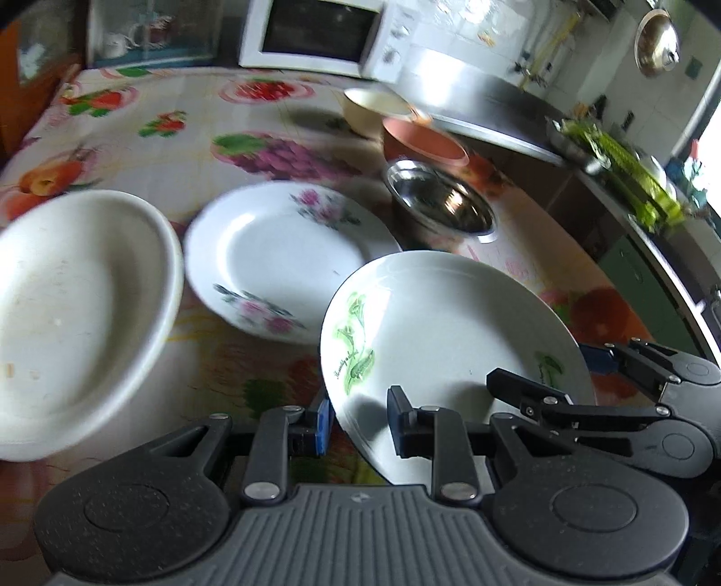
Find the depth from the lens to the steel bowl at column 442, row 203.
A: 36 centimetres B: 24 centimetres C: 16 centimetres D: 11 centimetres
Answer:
A: 36 centimetres
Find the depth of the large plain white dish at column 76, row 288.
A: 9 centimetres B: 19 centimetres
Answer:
B: 19 centimetres
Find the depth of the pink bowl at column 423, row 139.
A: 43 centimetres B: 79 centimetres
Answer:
A: 43 centimetres
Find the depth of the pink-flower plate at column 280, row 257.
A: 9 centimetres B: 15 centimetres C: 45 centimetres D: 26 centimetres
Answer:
D: 26 centimetres
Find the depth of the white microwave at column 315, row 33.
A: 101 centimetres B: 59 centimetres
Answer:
B: 59 centimetres
